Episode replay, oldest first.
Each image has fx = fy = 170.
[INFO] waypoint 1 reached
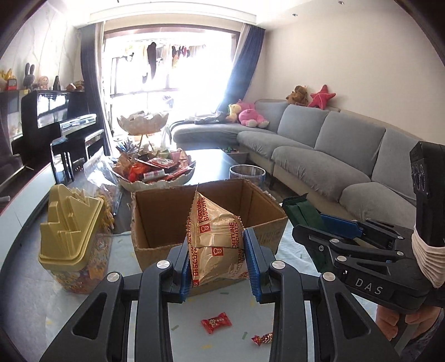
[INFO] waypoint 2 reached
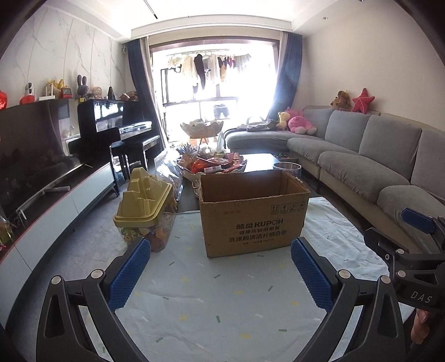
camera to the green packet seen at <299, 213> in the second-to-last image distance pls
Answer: approx. 0.16 m
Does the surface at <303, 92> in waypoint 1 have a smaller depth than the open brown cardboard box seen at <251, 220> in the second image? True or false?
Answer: false
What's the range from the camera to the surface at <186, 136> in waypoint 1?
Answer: approx. 1.83 m
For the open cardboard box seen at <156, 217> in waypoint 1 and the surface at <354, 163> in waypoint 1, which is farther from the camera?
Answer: the surface at <354, 163> in waypoint 1
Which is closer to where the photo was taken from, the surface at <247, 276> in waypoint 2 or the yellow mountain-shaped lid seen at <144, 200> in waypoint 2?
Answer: the surface at <247, 276> in waypoint 2
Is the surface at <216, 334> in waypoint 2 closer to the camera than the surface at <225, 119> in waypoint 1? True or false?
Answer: true
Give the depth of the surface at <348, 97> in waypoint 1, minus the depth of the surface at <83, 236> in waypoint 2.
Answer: 0.25 m
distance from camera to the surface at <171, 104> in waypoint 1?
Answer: approx. 3.68 m
